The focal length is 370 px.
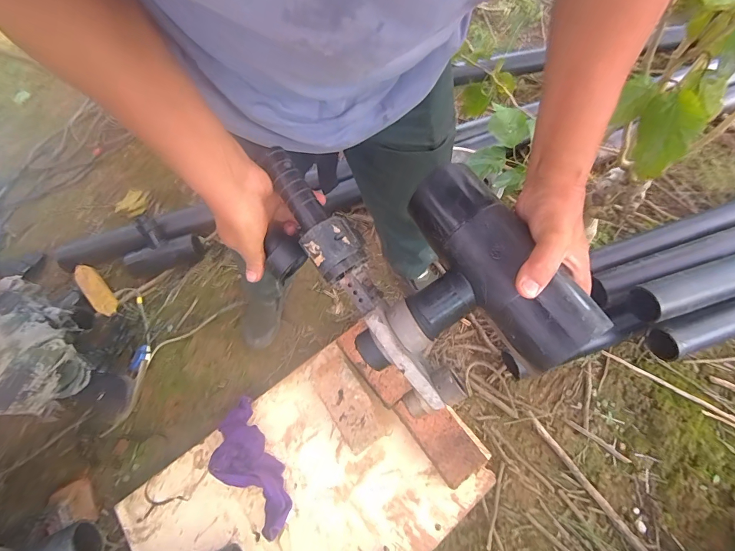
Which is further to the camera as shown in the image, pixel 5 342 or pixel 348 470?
pixel 348 470

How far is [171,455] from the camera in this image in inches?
37.27

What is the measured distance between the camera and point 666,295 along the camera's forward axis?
31.95 inches

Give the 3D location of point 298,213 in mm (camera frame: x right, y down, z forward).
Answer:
(-78, -70, 417)

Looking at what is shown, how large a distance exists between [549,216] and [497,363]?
786 mm

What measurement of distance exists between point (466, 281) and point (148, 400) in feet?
3.264

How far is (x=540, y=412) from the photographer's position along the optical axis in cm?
96.5

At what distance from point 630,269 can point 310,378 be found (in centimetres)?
86.8

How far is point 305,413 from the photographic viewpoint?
3.173ft

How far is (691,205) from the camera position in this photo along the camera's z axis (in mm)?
1191

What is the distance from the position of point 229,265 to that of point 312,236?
0.917 metres

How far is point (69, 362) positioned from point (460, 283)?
81.8 cm

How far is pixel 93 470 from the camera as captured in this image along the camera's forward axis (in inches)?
36.30

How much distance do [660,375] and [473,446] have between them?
55.5 cm

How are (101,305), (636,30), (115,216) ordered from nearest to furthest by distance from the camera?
(636,30) < (101,305) < (115,216)

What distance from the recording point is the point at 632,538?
82.1 centimetres

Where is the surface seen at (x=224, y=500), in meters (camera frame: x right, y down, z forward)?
(-0.335, 0.529, 0.873)

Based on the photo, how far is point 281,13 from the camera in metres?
0.218

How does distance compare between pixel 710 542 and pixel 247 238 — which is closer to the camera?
pixel 247 238

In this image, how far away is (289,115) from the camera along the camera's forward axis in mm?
436

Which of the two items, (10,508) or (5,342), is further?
(10,508)

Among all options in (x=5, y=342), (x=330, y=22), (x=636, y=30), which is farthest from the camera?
(x=5, y=342)

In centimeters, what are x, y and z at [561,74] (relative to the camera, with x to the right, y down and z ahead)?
(17.8, -18.4, 34.0)
